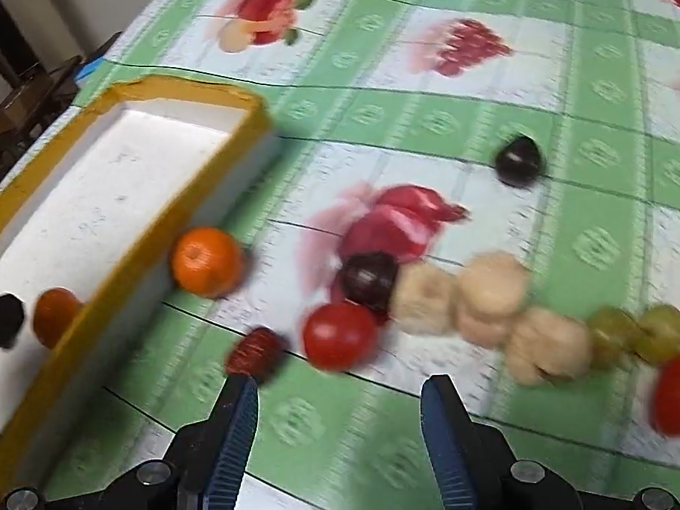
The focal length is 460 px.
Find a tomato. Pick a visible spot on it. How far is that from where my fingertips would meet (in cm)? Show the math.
Where the fingertips would meet: pixel (339, 393), depth ≈ 12.9 cm
Tomato: pixel (339, 336), depth ≈ 18.1 cm
Ahead = object depth - fingertip depth = 18.1 - 12.9 = 5.2 cm
Right of the fingertips ≈ 0.0 cm
Down from the fingertips ≈ -0.9 cm
Straight-line distance = √(ahead² + right² + down²) = √(5.2² + 0.0² + (-0.9)²) = 5.3 cm
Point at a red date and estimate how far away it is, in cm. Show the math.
Pixel: (259, 351)
Opposite edges: (236, 344), (277, 369)
Span in the image = √((277 - 236)² + (369 - 344)²) = 48 px
True span ≈ 2.2 cm
Depth = focal length · true span / span in the image = 460 · 2.2 / 48 = 21.1 cm
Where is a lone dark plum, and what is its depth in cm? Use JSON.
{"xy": [520, 161], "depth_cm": 21.9}
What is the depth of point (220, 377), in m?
0.210
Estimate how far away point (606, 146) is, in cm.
23.2
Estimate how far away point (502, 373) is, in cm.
18.1
